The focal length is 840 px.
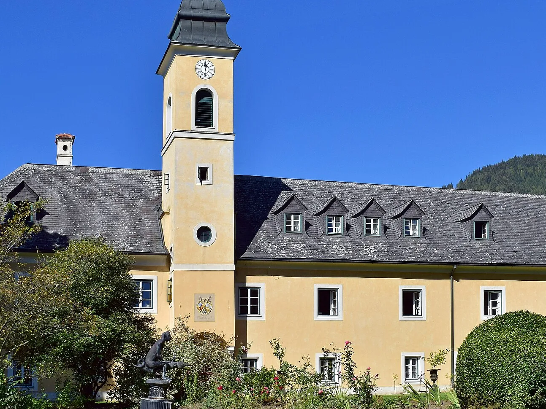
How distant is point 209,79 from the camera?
30.9 m

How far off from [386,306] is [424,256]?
2572mm

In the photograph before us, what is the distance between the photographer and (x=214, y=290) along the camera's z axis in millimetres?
29659

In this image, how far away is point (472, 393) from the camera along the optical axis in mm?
20375

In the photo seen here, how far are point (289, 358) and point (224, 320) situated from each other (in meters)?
3.14

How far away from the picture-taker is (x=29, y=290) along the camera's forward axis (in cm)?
2419

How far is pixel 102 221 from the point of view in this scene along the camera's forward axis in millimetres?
31546

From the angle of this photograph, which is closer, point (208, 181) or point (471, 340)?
point (471, 340)

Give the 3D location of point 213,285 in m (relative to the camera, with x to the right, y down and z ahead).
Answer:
(-2.11, 2.86, 29.68)

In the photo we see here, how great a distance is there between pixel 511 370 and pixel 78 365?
13.7 metres

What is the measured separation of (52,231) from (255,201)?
25.8ft

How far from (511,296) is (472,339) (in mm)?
13383

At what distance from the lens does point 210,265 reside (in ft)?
97.7

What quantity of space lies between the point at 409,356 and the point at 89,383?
1243 cm

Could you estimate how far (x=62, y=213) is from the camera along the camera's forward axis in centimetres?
3148

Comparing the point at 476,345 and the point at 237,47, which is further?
the point at 237,47

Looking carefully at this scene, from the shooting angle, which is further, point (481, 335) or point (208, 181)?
point (208, 181)

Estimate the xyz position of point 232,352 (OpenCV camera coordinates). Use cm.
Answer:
(-137, 497, 2805)

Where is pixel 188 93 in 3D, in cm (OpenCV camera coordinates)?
(-305, -402, 3064)

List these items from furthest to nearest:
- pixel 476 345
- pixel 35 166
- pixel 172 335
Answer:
pixel 35 166 → pixel 172 335 → pixel 476 345

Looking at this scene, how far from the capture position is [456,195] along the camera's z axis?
37.3 meters

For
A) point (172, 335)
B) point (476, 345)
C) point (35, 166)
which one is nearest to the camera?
point (476, 345)

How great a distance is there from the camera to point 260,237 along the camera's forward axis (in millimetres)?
31920
